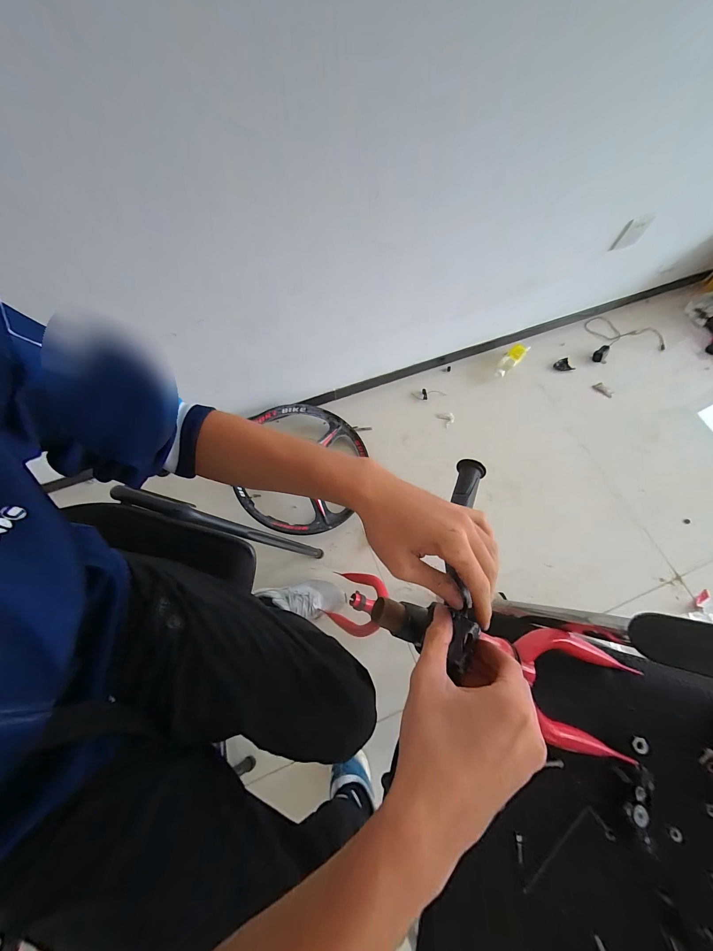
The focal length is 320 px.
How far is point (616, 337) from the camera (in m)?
1.193
